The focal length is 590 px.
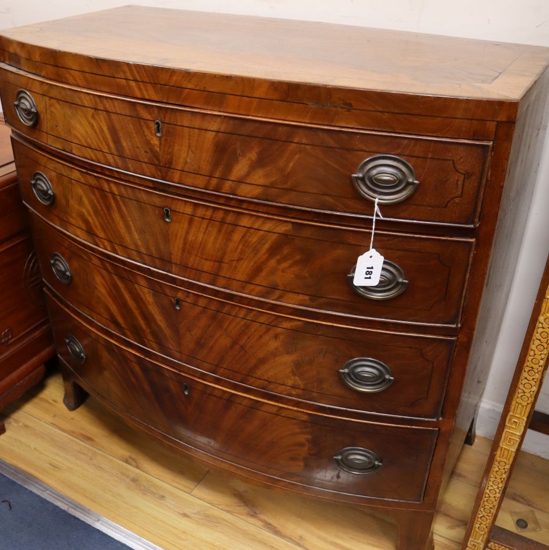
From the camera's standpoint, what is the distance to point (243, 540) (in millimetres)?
1419

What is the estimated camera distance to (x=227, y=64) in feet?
3.13

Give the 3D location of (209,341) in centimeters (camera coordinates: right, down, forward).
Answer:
(-13, 13, 117)

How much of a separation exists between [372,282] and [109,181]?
0.53 m

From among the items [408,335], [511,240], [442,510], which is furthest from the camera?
[442,510]

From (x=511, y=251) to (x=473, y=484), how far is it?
2.24ft

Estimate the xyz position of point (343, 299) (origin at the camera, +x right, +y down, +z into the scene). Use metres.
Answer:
(0.12, 0.04, 1.01)

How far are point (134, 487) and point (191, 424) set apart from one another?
363 millimetres

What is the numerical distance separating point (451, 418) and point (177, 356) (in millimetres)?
556

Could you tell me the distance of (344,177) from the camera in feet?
2.95

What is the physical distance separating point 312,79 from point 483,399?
1.17 meters

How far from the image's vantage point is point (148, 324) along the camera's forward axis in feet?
4.05

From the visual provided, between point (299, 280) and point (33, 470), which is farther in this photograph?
point (33, 470)

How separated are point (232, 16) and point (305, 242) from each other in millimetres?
723

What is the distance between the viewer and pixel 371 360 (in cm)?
106

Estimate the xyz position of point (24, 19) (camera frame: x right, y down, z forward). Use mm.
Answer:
(-773, -790, 1834)

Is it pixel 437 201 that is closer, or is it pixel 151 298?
pixel 437 201

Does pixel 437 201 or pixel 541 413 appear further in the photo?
pixel 541 413

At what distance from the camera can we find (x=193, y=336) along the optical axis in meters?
1.18

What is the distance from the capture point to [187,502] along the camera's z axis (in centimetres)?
151

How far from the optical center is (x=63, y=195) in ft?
4.03

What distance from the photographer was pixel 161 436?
1.41 metres

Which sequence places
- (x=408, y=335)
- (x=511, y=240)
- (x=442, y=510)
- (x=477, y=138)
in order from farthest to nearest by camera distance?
(x=442, y=510) → (x=511, y=240) → (x=408, y=335) → (x=477, y=138)
